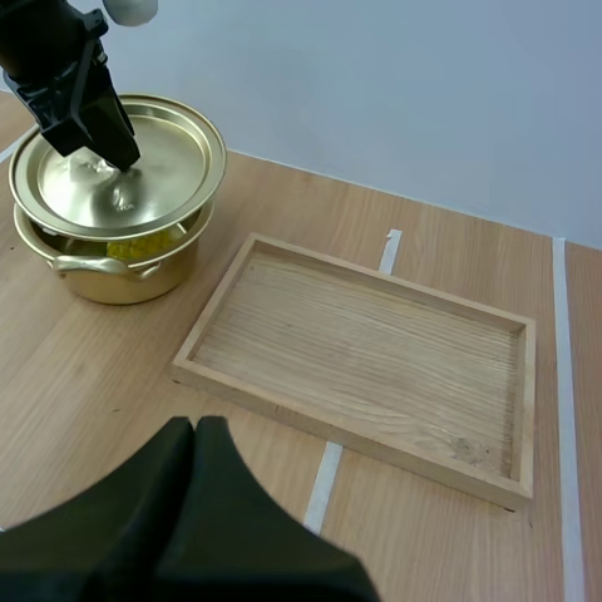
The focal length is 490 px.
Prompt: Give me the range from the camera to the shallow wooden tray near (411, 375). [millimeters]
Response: 385 millimeters

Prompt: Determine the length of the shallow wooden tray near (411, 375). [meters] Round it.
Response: 0.26 meters

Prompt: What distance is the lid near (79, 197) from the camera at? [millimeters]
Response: 365 millimeters

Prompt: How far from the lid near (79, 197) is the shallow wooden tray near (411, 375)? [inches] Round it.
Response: 11 inches

